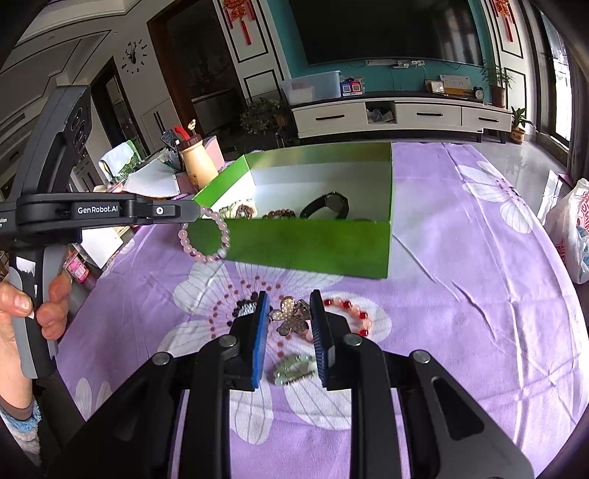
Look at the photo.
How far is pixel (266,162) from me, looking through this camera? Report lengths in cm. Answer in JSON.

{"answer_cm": 40.7}

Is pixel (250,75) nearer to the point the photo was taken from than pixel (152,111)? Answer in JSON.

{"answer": true}

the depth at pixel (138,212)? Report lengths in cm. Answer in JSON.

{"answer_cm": 12.0}

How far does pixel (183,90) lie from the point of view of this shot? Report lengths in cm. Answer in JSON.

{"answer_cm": 210.7}

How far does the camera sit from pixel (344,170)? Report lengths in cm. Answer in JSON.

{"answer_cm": 36.0}

